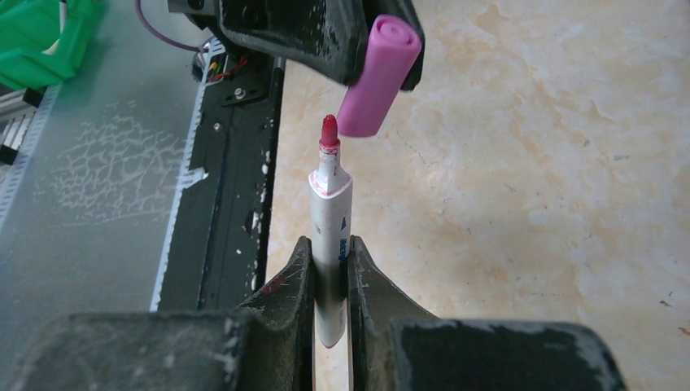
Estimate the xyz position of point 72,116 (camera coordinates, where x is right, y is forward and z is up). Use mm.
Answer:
(-452, 577, 134)

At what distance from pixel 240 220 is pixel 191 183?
91mm

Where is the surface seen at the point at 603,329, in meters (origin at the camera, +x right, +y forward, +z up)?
(0.173, 0.232, -0.088)

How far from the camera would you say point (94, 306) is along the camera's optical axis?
0.399 m

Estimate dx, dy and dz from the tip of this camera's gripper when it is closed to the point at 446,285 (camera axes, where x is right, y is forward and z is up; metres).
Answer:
(0.084, 0.130, -0.049)

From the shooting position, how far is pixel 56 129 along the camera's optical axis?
58.0 centimetres

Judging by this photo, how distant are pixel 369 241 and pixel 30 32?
77.5cm

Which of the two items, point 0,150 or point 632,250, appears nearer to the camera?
point 632,250

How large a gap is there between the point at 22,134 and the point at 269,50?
0.747 meters

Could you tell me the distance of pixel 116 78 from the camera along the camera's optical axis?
1.883 feet

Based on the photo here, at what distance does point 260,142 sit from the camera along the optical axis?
0.409 metres

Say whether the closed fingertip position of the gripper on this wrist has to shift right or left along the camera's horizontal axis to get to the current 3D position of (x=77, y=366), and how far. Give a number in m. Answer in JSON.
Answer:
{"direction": "left", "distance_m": 0.020}

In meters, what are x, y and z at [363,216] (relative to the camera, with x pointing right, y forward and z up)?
(0.017, 0.328, -0.017)

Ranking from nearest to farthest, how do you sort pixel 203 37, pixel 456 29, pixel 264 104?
pixel 456 29 → pixel 264 104 → pixel 203 37

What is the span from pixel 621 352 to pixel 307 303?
0.812ft

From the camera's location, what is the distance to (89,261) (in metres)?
0.430

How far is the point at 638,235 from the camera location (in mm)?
245

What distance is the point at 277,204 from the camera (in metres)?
0.369

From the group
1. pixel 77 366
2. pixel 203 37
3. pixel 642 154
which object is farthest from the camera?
pixel 203 37

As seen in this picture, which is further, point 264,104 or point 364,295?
point 264,104

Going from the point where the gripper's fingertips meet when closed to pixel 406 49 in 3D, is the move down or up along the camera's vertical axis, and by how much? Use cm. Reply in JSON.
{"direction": "up", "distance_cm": 5.3}

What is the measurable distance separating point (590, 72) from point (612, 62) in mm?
19

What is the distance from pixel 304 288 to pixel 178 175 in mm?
394

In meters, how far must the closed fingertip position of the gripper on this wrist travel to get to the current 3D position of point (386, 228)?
0.172

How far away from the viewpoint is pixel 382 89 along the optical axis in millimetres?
84

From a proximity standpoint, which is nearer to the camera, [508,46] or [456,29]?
[508,46]

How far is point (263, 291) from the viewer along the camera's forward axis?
89 mm
